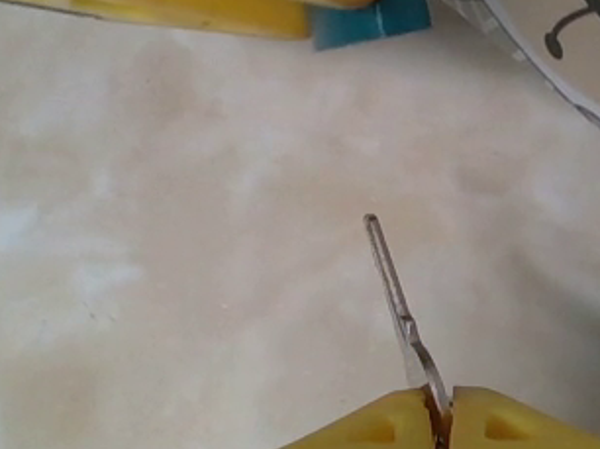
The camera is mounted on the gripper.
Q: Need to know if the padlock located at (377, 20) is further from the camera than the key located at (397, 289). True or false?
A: False.
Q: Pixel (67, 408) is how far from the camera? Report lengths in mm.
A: 151
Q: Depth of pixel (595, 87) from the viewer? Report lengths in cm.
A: 9.7
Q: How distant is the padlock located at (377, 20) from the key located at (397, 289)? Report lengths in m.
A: 0.058
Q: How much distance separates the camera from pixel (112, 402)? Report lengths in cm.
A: 14.7
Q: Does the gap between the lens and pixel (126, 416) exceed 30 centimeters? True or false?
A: False.
